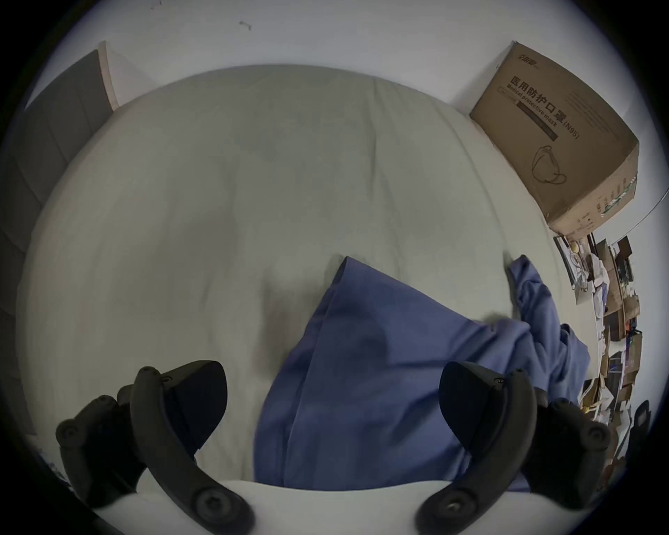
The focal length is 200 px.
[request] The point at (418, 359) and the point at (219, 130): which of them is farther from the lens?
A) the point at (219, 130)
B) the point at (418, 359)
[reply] A)
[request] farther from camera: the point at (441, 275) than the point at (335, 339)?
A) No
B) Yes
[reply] B)
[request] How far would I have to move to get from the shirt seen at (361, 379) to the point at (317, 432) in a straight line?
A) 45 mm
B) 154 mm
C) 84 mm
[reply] A)
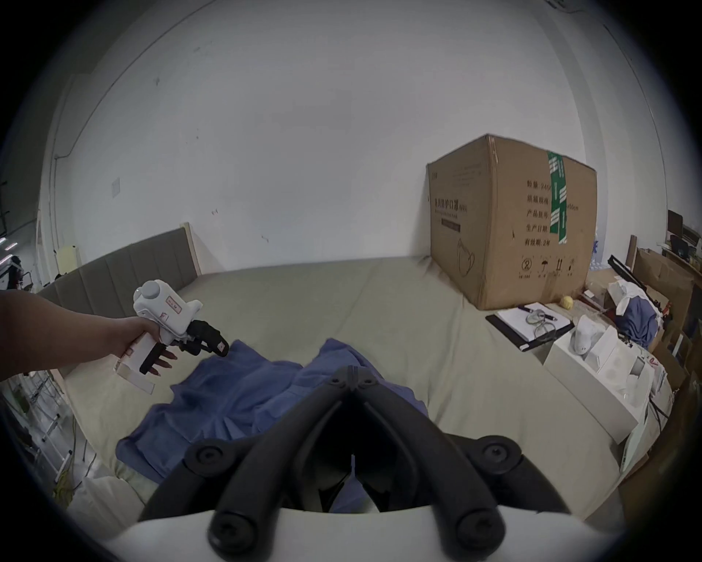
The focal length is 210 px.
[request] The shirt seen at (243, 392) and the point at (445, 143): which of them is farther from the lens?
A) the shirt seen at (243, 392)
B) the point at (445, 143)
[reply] B)
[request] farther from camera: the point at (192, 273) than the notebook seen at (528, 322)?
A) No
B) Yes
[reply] B)
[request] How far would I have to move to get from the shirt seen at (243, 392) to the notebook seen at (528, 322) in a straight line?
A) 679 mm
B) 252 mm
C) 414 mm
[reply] A)
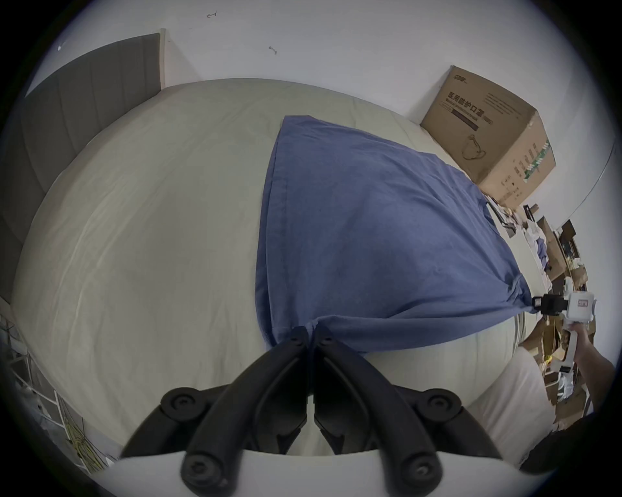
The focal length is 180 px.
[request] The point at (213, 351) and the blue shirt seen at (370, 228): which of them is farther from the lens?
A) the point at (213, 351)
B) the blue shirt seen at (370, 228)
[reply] B)
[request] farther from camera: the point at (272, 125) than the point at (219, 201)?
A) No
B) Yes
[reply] B)
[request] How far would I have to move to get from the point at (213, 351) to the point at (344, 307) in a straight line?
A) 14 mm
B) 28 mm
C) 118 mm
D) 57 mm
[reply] C)
